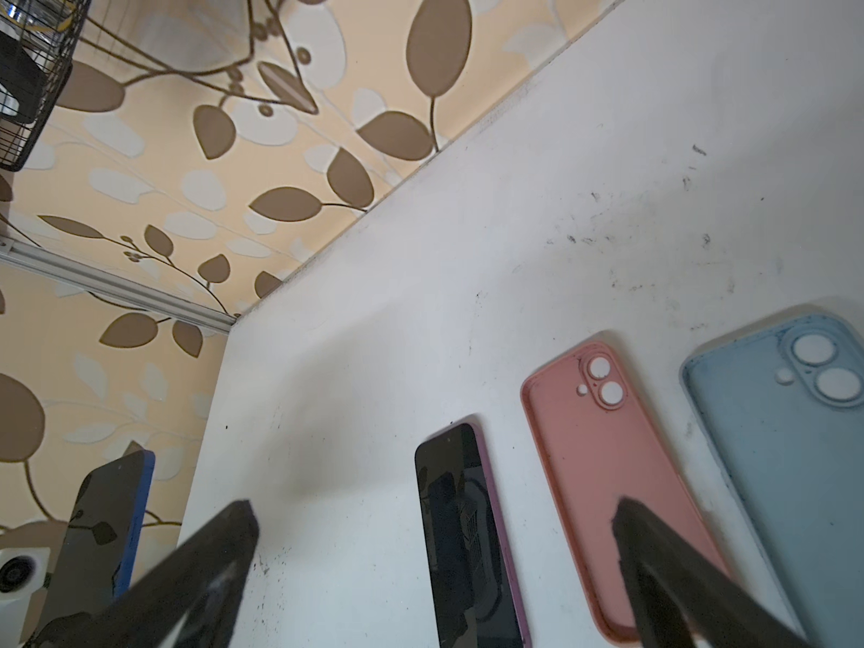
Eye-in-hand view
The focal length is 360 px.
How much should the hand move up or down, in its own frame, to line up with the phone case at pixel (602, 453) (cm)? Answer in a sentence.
You'd move 8.6 cm down.
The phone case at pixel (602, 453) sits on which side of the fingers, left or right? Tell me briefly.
Right, as far as I can tell.
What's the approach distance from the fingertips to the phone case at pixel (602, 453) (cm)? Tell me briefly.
Around 10.8 cm to go.
